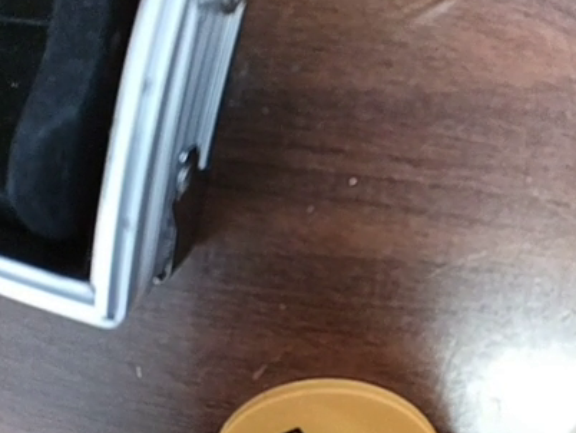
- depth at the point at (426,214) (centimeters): 7.7
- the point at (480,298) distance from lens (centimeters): 7.9
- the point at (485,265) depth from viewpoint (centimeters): 7.8
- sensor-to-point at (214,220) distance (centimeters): 8.1
